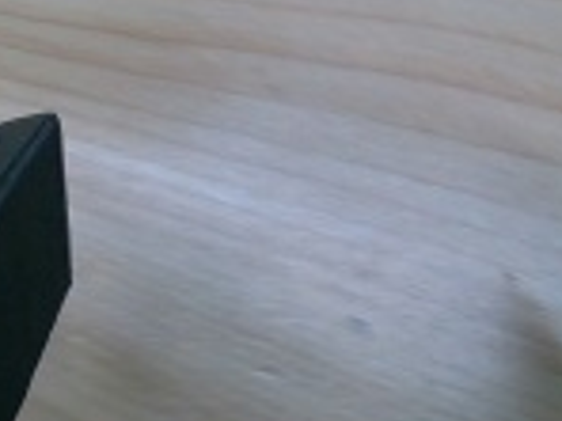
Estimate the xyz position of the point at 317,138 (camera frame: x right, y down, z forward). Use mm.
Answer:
(6, -11, 128)

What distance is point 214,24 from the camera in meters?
0.139

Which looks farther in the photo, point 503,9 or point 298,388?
point 503,9

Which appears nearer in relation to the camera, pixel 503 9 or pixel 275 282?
pixel 275 282

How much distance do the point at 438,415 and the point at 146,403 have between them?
0.038 m

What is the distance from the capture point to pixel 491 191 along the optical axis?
0.407 feet

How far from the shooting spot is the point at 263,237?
0.121 metres

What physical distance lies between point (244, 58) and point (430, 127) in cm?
3.2

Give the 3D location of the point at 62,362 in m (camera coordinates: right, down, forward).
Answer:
(-0.030, 0.020, 0.113)

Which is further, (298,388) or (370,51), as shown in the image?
(370,51)

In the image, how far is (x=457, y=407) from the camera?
11.0 centimetres

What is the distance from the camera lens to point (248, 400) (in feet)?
0.363

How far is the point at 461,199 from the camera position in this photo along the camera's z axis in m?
0.123

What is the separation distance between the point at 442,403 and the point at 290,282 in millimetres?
26

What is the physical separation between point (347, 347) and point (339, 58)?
0.159 ft

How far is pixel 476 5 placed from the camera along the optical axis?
0.139 meters

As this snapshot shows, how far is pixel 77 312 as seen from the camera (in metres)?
0.116

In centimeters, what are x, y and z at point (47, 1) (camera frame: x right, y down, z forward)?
(-4.1, -3.7, 14.1)

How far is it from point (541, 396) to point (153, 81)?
0.075m

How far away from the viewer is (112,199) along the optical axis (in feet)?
0.407

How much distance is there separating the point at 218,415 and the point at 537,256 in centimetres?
5.0
